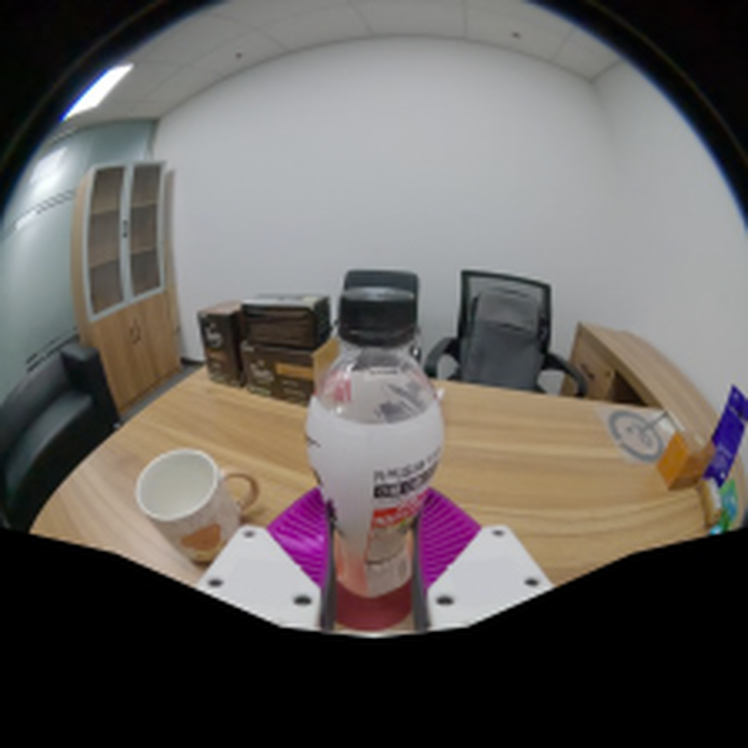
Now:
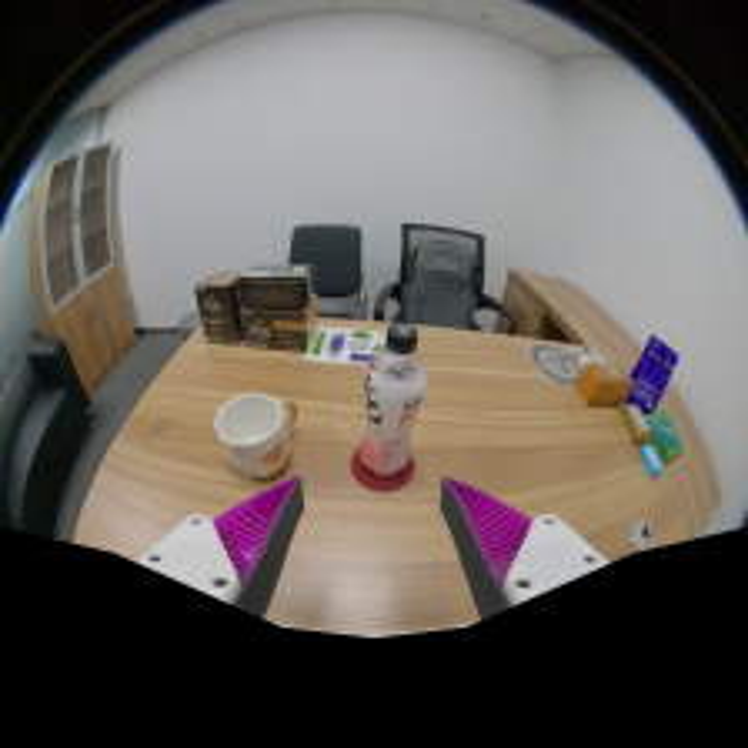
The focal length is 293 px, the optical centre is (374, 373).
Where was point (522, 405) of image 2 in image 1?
[596, 499]
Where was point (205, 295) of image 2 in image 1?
[207, 324]
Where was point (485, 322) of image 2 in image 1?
[551, 384]
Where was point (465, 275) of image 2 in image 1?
[530, 329]
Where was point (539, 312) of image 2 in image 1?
[611, 371]
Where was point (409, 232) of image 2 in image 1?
[468, 279]
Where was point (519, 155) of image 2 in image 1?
[579, 193]
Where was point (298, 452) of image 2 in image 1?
hidden
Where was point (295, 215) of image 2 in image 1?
[350, 259]
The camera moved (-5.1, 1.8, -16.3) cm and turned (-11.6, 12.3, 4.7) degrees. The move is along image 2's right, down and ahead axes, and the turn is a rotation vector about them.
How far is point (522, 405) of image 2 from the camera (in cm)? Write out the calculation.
In image 1: (596, 499)
Lens distortion: too large to triangulate
Depth ≈ 51.8 cm
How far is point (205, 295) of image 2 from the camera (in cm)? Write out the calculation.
In image 1: (207, 324)
Lens distortion: too large to triangulate
Depth ≈ 53.4 cm
